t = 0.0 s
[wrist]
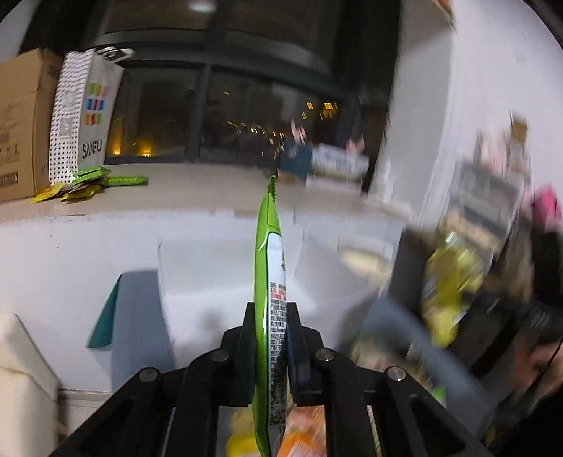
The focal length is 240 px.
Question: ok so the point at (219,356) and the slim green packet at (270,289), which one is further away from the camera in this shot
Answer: The slim green packet at (270,289) is more distant.

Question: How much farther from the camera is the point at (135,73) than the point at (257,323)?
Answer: 20.3 in farther.

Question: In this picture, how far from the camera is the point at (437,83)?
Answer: About 24.6 in from the camera.

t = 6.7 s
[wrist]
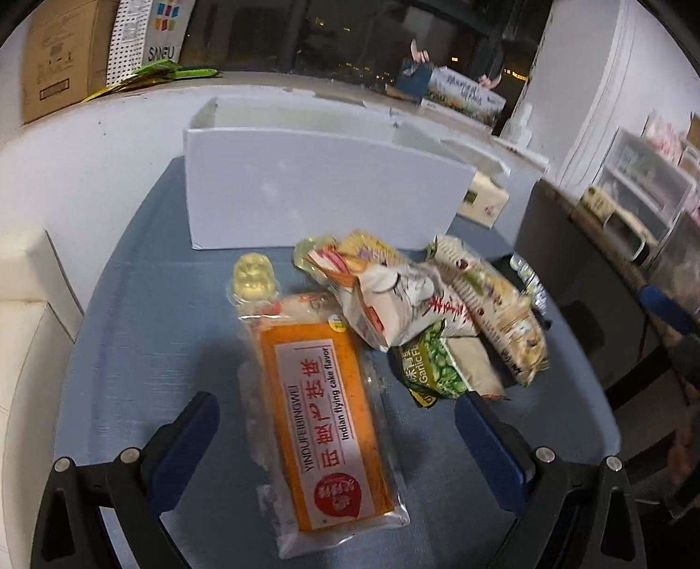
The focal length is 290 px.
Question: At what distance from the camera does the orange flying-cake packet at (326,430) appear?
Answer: Estimated at 5.5 in.

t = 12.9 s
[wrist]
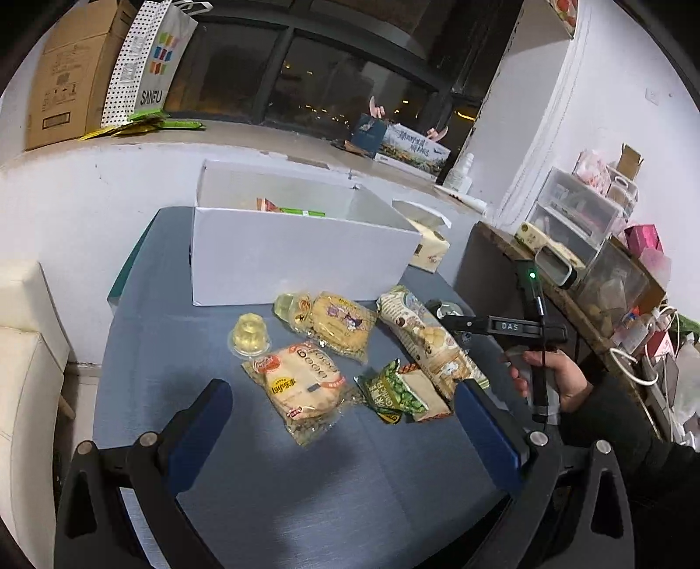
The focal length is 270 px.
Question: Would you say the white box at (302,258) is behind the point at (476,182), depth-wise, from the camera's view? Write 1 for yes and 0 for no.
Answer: 0

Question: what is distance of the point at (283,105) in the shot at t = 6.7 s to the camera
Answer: Roughly 13.2 in.

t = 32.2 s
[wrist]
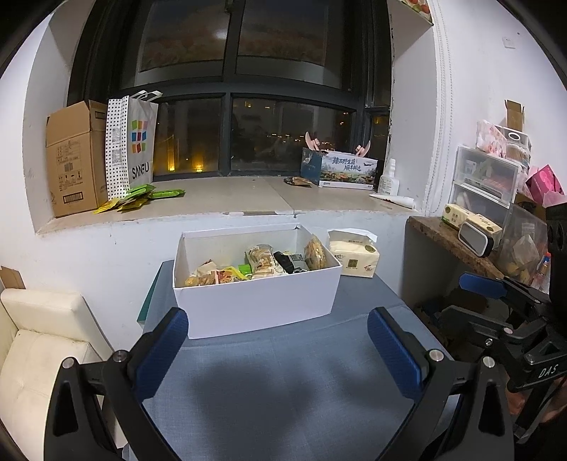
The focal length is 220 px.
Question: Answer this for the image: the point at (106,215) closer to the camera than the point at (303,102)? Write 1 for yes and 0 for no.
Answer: 1

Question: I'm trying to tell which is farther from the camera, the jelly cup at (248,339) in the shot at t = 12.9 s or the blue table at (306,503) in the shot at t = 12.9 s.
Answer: My answer is the jelly cup.

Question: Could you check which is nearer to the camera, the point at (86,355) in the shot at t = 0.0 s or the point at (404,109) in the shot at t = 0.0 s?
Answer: Should be the point at (86,355) in the shot at t = 0.0 s.

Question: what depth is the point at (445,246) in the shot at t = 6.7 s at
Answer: I'd estimate 10.4 in.

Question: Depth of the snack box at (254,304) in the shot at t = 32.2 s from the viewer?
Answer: I'd say 13.4 in.

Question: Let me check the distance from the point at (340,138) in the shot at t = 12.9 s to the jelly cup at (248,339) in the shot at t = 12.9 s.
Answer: Somewhere around 39.0 in.

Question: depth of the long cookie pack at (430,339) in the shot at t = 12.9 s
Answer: It's about 11.6 in away.

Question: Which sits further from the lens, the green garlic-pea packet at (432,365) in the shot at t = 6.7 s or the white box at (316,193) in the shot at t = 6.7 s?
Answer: The white box is further away.

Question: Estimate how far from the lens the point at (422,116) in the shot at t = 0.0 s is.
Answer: Roughly 28.2 in from the viewpoint.

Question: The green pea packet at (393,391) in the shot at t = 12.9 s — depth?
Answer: That's 9.1 in.

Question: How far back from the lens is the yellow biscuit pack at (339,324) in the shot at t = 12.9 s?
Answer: About 11.8 in.

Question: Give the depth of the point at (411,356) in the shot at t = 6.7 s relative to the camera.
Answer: The depth is 7.3 in.

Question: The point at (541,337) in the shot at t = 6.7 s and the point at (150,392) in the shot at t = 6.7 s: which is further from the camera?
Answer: The point at (541,337) in the shot at t = 6.7 s, it's more distant.

